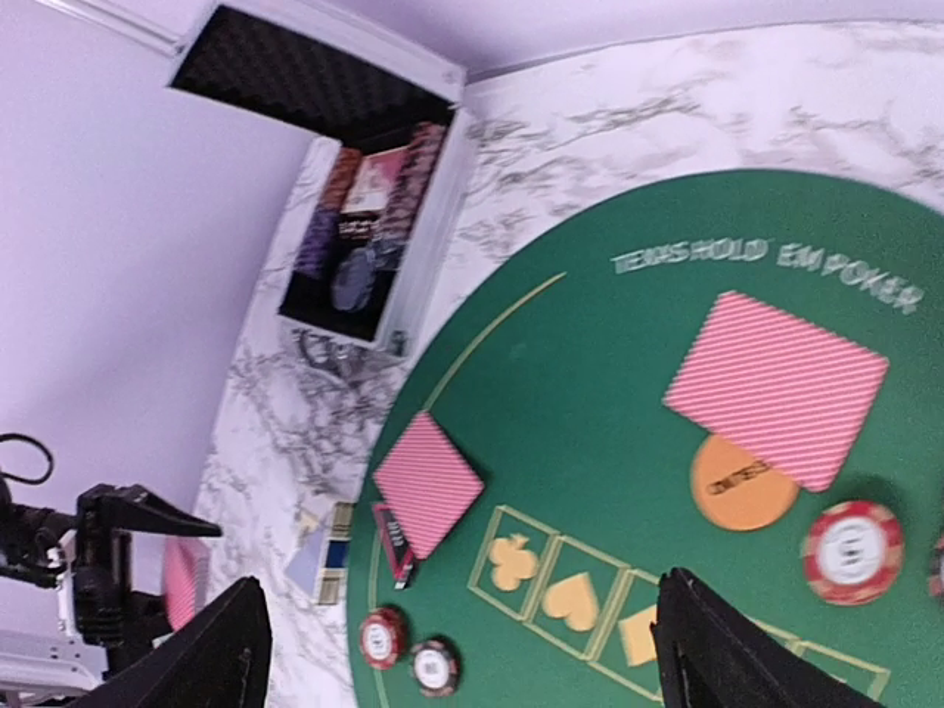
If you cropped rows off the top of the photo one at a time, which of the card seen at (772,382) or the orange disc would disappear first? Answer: The card.
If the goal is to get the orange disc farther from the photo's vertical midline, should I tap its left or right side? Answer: Left.
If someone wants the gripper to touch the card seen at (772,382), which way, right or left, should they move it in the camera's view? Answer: Right.
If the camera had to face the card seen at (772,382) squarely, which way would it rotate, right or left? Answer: Right.
